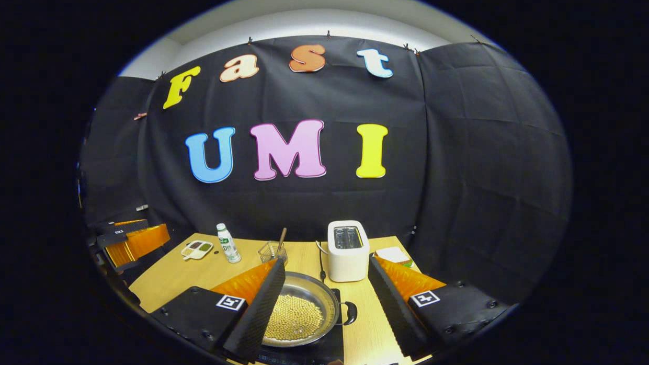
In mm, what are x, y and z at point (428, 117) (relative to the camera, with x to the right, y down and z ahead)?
(648, -469, 839)

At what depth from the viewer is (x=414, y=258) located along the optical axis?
910 millimetres

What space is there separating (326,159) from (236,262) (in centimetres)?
70.6

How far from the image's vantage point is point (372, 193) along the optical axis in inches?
35.21

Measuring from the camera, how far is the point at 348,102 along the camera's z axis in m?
0.814

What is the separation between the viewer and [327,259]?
0.618 metres

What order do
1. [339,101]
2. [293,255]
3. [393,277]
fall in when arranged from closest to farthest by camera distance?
[393,277] < [293,255] < [339,101]

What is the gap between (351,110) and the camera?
0.822 m

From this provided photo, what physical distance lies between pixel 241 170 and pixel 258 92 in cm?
52.0

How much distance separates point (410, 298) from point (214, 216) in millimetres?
1081

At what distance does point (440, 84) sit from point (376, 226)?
43.86 inches

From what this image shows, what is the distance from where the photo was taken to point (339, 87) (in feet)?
2.623

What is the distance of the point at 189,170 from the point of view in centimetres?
75.1

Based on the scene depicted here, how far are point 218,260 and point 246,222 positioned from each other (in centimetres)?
34.5

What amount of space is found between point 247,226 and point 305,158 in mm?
564

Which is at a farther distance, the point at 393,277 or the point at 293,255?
the point at 293,255

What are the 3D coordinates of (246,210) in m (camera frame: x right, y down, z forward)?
(-0.445, 0.182, 0.877)

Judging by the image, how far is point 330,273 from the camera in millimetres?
475

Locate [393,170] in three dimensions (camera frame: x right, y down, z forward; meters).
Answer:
(0.381, -0.079, 0.881)

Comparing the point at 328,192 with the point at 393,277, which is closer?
the point at 393,277

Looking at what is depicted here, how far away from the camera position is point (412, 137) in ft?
2.821

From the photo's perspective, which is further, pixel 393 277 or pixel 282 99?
pixel 282 99

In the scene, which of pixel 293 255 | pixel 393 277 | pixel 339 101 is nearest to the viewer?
pixel 393 277
